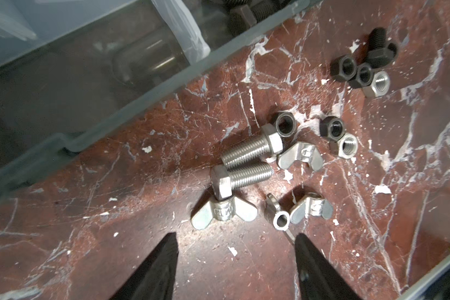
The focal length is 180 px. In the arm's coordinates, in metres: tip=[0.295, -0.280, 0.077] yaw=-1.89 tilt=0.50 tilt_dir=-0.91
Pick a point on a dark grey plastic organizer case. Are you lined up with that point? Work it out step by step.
Dark grey plastic organizer case: pixel (28, 153)
Going straight down, the gripper lands at: (217, 206)
Offset right in the picture ≈ -0.092 m
Offset up in the picture ≈ 0.045 m
Picture right, in the arm's axes = (cos(yaw), sin(yaw)) = (cos(-1.89), sin(-1.89)) = (-0.314, -0.949)
Picture up, in the arm's axes = (-sin(yaw), cos(yaw)) = (0.949, -0.314)
Move = offset right × picture right + offset up × picture up = -0.092 × (-0.314, -0.949) + 0.045 × (0.949, -0.314) = (0.072, 0.073) m
New position = tip + move = (0.295, -0.280) + (0.072, 0.073) = (0.367, -0.207) m
Length of the move = √(0.072² + 0.073²) = 0.103 m
Lined up (within 0.02 m)? 0.103 ≥ 0.02, so no
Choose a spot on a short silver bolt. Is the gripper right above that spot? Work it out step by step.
Short silver bolt: pixel (265, 144)
Going straight down, the gripper lands at: (217, 206)
Offset right in the picture ≈ 0.039 m
Offset up in the picture ≈ 0.044 m
Picture right, in the arm's axes = (cos(yaw), sin(yaw)) = (cos(-1.89), sin(-1.89)) = (-0.314, -0.949)
Picture up, in the arm's axes = (-sin(yaw), cos(yaw)) = (0.949, -0.314)
Move = offset right × picture right + offset up × picture up = 0.039 × (-0.314, -0.949) + 0.044 × (0.949, -0.314) = (0.030, -0.051) m
New position = tip + move = (0.295, -0.280) + (0.030, -0.051) = (0.325, -0.331) m
Length of the move = √(0.030² + (-0.051)²) = 0.059 m
Lined up (within 0.02 m)? 0.059 ≥ 0.02, so no
